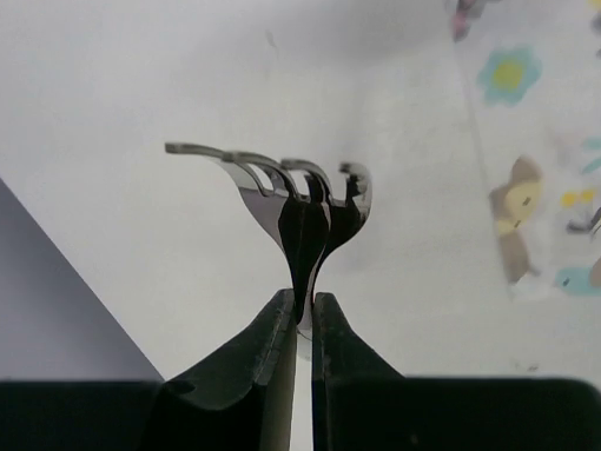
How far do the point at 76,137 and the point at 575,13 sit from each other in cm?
25.2

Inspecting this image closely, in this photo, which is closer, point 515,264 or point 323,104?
point 323,104

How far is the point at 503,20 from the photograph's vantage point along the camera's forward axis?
19.1 cm

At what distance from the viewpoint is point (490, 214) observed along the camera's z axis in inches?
9.57

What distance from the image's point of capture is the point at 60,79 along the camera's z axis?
0.24 metres

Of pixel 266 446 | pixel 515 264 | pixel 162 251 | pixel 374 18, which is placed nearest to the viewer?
pixel 266 446

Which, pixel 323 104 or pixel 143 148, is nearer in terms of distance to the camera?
pixel 323 104

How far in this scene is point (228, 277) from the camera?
11.94 inches

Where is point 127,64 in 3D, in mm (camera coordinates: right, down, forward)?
(-84, -79, 233)

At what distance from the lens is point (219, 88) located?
0.23 m

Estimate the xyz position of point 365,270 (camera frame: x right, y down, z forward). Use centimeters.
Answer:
(4.0, 2.7, 28.0)

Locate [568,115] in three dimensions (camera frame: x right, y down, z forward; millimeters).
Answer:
(123, -51, 207)

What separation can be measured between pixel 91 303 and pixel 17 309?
4.6 cm

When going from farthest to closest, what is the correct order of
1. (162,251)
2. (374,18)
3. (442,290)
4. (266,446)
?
(162,251) → (442,290) → (374,18) → (266,446)

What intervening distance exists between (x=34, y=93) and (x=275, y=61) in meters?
0.13

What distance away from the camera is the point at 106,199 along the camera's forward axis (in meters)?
0.28

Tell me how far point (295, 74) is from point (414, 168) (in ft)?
0.25

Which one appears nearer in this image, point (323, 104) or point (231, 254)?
point (323, 104)

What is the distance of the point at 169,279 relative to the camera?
0.31 m

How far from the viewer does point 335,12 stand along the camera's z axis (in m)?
0.20

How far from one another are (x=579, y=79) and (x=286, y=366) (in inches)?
7.25

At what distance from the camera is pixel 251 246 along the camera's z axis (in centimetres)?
28.5
